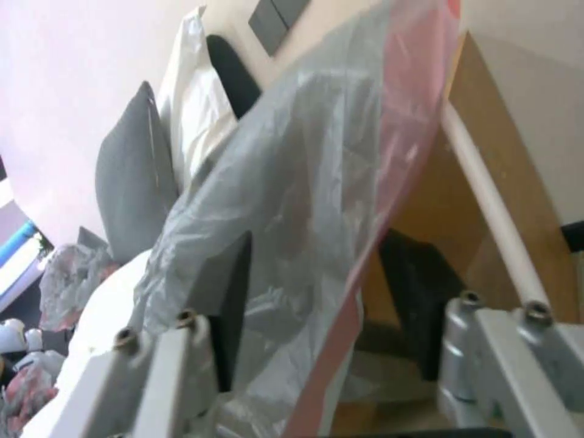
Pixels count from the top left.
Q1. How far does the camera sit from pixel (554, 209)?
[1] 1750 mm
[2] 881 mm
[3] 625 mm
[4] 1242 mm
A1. [3] 625 mm

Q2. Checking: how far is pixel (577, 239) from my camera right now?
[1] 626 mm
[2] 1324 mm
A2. [1] 626 mm

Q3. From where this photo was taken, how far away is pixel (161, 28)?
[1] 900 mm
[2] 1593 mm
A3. [1] 900 mm

